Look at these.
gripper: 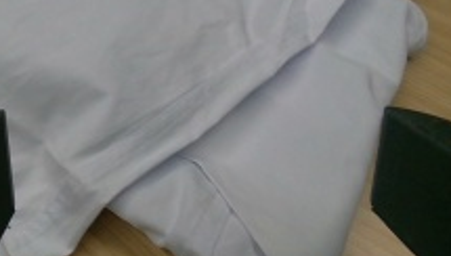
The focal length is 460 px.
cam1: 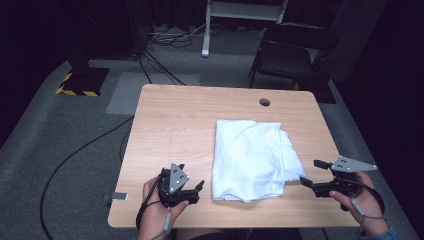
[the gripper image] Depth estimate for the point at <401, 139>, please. approx. 9.4 cm
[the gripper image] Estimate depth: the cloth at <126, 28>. approx. 21.3 cm
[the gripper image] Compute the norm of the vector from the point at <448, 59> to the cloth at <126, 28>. approx. 19.1 cm
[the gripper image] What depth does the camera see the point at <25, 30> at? approx. 19.8 cm
